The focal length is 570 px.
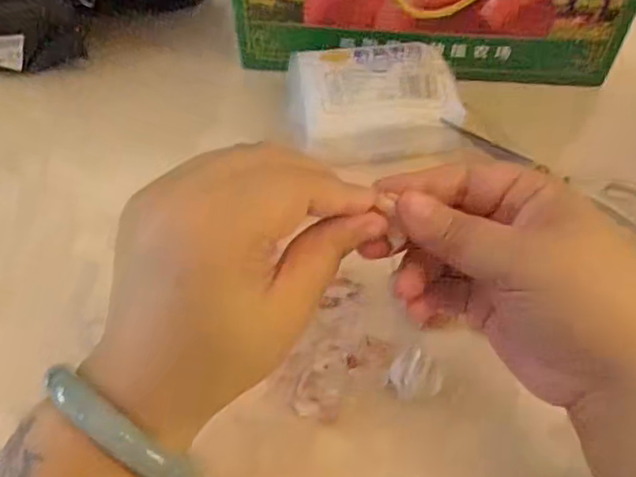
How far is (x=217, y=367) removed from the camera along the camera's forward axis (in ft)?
0.696

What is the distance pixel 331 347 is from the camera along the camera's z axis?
333mm

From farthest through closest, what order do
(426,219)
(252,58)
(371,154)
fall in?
(252,58) → (371,154) → (426,219)

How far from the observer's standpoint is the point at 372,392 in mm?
313

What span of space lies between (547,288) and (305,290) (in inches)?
3.69

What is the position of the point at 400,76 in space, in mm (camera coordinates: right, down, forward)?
(61, -121, 422)

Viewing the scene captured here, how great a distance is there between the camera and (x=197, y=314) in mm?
204

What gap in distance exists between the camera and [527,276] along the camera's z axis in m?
0.217

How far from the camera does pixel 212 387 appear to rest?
8.49 inches

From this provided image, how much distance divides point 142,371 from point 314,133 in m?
0.245

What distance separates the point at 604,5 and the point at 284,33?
25.6cm

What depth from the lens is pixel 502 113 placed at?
0.598 meters

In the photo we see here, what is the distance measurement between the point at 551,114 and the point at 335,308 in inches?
14.37

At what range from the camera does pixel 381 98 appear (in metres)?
0.414

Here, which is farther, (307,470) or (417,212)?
(307,470)

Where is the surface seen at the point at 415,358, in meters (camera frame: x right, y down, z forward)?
(0.052, 0.064, 0.305)

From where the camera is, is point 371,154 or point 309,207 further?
point 371,154

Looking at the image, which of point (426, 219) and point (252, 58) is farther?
point (252, 58)

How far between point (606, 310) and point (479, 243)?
5.3 centimetres

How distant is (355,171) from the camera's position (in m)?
0.420

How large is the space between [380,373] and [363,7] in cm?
29.3

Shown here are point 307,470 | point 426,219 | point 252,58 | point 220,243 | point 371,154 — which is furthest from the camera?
point 252,58

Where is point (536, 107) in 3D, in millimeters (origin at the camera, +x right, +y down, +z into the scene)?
(227, -137, 582)
